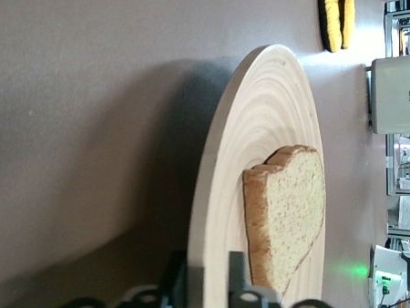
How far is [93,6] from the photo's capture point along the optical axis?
6.79 inches

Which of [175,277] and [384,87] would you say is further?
[384,87]

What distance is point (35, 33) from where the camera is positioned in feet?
0.483

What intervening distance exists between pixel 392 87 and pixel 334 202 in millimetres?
619

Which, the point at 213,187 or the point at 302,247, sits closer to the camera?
the point at 213,187

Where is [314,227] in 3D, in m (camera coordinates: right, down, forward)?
(0.110, 0.074, 0.350)

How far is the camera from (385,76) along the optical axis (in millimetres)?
1066

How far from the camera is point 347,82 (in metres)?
0.769

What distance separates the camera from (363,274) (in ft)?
3.202

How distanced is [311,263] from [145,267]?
0.224 meters

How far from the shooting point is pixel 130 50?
0.635 ft

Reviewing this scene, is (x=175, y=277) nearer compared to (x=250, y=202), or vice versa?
(x=175, y=277)

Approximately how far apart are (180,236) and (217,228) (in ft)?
0.177

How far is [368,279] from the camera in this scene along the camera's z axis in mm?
1081

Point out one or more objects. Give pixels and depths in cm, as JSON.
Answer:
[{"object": "plate", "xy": [255, 112], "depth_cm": 25.2}, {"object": "toast", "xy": [287, 212], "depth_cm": 28.9}]

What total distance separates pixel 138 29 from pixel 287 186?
0.167 m

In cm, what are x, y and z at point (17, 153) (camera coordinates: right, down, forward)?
(-7.2, 0.0, 14.1)

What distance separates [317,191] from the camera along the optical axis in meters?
0.358
